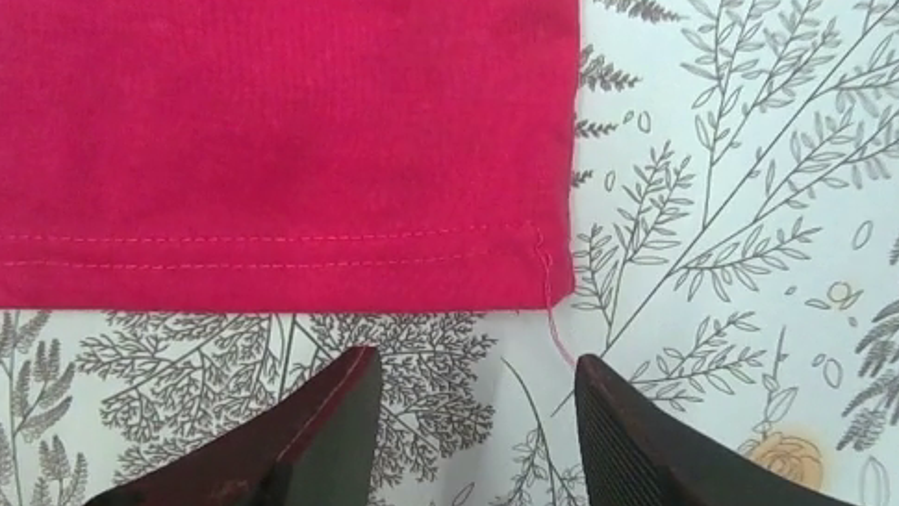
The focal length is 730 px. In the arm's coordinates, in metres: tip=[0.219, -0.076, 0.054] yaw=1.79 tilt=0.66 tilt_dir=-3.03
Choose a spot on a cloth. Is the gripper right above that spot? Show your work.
Cloth: pixel (223, 69)
Where the gripper would land: (460, 314)
Error right in the image ≈ -0.056 m
Error up in the image ≈ 0.060 m
Image right, in the arm's axes = (cos(yaw), sin(yaw)) = (cos(1.79), sin(1.79)) = (-0.217, 0.976)
Image up, in the arm's axes = (-sin(yaw), cos(yaw)) = (-0.976, -0.217)
Move = error right * image right + error up * image up = -0.056 * (-0.217, 0.976) + 0.060 * (-0.976, -0.217) = (-0.046, -0.068) m
New position = tip + move = (0.219, -0.076) + (-0.046, -0.068) = (0.173, -0.144) m
Length of the move = sqrt((-0.046)^2 + (-0.068)^2) = 0.082 m
Lined up (within 0.02 m)? 0.082 >= 0.02, so no
